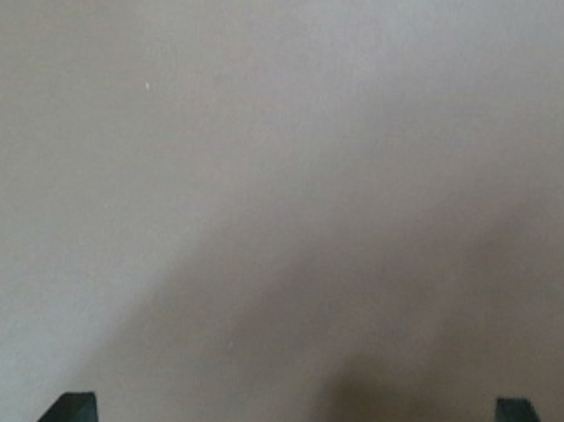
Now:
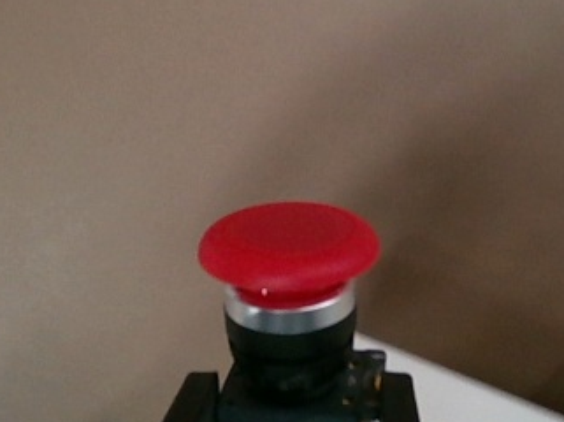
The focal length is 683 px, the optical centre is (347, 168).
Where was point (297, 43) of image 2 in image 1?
[236, 156]
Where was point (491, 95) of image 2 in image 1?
[436, 199]
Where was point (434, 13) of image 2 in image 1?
[373, 120]
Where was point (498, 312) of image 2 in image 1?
out of view
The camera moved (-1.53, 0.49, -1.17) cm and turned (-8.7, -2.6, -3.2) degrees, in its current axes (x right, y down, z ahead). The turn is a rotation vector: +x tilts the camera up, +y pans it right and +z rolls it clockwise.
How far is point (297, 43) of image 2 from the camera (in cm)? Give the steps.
Match in image 1: (236, 156)
Lens distortion: small
With the camera's turn undone = (236, 156) rotated by (8.7, 2.6, 3.2) degrees = (270, 46)
Parallax in x = 270 - 297 = -27 px
Pixels from centre = 270 - 347 = -77 px
Depth = (focal length · move right - pixels from centre · move ahead) / parallax = (683 · (-1.53) - (-77) · (-1.17)) / (-27) = (-1044.99 - 90.09) / (-27) = -1135.08 / (-27) = 42.0 cm
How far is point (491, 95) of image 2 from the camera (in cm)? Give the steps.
Match in image 1: (436, 199)
Lens distortion: small
With the camera's turn undone = (436, 199) rotated by (8.7, 2.6, 3.2) degrees = (469, 101)
Parallax in x = 469 - 491 = -22 px
Pixels from centre = 469 - 347 = 122 px
Depth = (focal length · move right - pixels from centre · move ahead) / parallax = (683 · (-1.53) - 122 · (-1.17)) / (-22) = (-1044.99 - (-142.74)) / (-22) = -902.25 / (-22) = 41.0 cm
